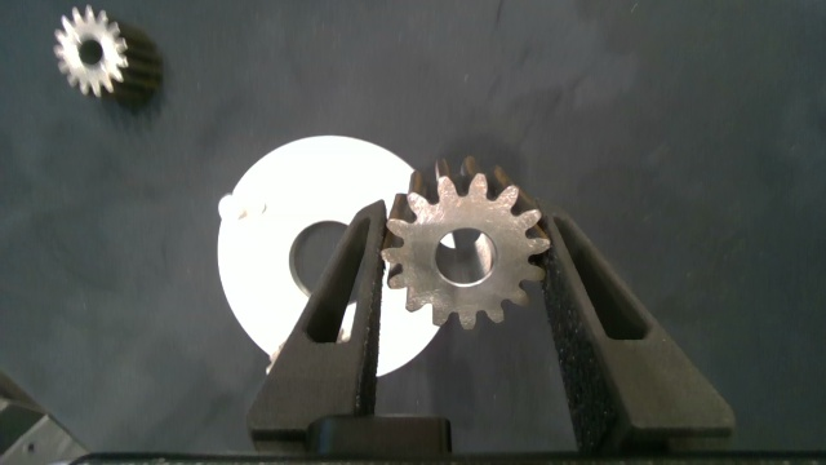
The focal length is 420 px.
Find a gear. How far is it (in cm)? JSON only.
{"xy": [506, 238], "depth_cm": 10.3}
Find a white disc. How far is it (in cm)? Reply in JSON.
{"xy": [325, 175], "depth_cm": 22.9}
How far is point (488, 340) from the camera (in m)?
0.236
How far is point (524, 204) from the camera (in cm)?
10.4
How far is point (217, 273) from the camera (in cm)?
25.5
